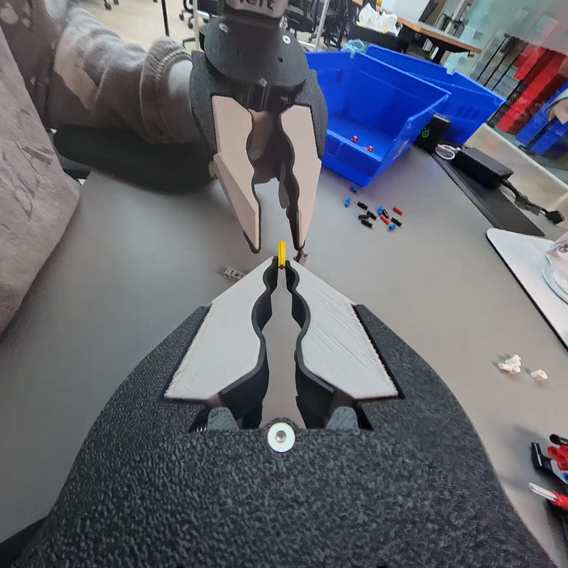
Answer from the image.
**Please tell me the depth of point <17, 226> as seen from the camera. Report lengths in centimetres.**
15.9 cm

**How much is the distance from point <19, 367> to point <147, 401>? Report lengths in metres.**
0.155 m

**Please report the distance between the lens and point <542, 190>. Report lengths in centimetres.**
263.8 cm

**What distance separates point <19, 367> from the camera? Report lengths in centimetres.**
14.8 cm

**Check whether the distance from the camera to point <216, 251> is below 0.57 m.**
yes

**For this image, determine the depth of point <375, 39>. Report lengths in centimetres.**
190.8 cm

